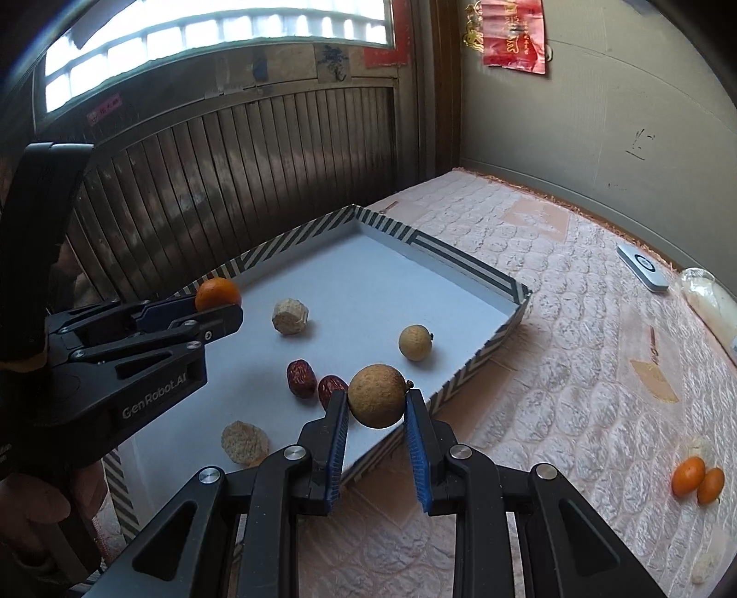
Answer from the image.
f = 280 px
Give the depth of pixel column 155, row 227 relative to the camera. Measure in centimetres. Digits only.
27.2
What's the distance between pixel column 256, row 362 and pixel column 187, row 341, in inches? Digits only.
3.8
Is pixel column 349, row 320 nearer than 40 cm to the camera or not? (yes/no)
Yes.
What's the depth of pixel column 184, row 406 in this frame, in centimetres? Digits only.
18.2
